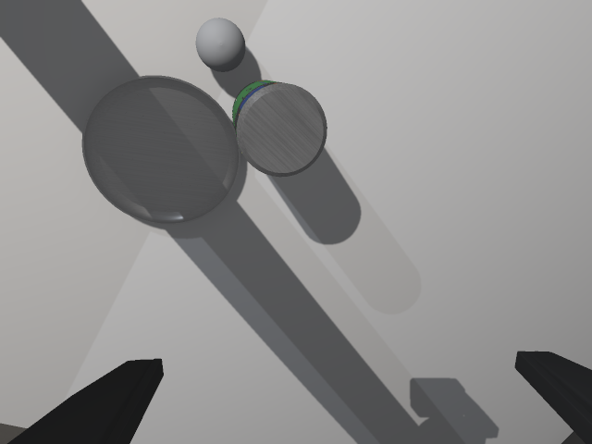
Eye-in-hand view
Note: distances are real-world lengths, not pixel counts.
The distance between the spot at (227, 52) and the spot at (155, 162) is 5 inches.
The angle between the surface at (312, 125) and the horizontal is 0 deg.
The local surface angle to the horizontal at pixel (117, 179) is 0 deg.
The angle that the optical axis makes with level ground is 65 deg.
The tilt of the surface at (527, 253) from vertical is 90 deg.
